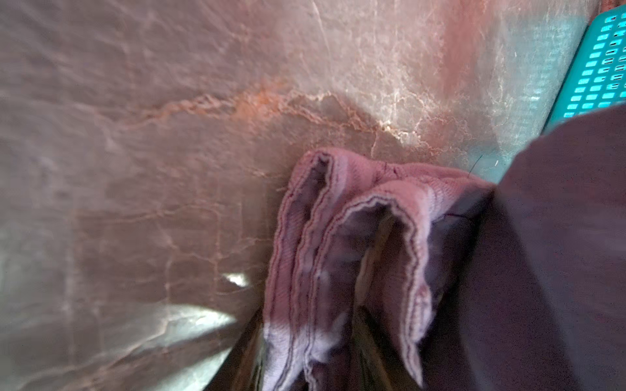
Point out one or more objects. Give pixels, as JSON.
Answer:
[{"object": "trousers", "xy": [355, 220]}]

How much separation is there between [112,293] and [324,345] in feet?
0.251

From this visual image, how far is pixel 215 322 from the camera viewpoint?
84 millimetres

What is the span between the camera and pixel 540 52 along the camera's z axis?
8.79 inches

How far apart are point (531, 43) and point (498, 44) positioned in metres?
0.079

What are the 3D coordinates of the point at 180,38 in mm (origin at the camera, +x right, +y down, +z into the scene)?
(-33, -37, 55)

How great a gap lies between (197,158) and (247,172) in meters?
0.016

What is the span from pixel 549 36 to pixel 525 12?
0.092m

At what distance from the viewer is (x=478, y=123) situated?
179 mm

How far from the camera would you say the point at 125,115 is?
0.053 m

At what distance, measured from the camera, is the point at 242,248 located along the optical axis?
0.267 ft

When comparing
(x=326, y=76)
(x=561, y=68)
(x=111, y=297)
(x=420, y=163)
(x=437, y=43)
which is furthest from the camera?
(x=561, y=68)

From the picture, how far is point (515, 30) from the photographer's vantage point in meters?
0.172

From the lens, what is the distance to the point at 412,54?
0.108 m

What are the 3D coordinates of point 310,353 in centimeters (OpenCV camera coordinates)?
(0.0, 6.2, 9.2)

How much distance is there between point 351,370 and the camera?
9.5cm

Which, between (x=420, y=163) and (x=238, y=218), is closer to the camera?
(x=238, y=218)

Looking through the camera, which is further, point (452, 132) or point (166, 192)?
point (452, 132)
